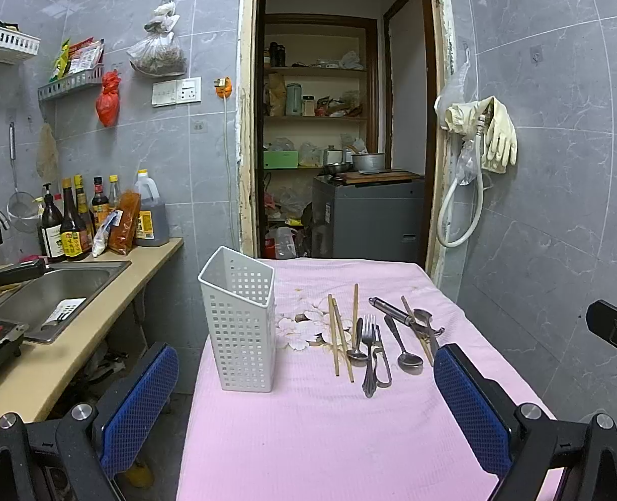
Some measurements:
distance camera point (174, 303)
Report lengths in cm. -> about 107.4 centimeters
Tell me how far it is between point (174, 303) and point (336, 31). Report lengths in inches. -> about 84.4 inches
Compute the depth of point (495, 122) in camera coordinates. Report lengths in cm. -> about 73.0 centimeters
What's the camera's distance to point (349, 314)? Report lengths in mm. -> about 565 millimeters
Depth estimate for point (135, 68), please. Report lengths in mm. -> about 734 millimeters
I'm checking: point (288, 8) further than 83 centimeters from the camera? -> yep
